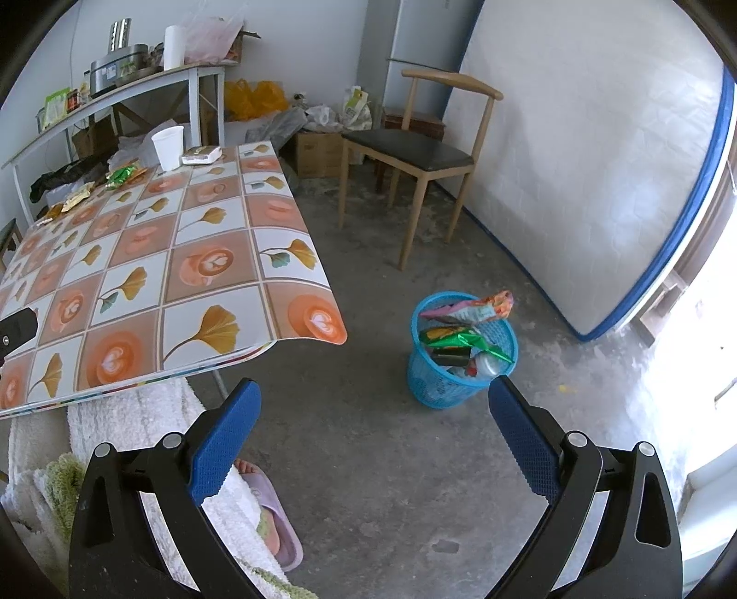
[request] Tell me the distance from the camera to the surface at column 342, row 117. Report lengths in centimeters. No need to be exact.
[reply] 162
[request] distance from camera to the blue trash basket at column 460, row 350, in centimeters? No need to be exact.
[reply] 55
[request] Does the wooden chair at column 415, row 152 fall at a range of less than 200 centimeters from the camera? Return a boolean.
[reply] True
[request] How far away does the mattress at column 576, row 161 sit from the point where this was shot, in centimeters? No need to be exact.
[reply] 79
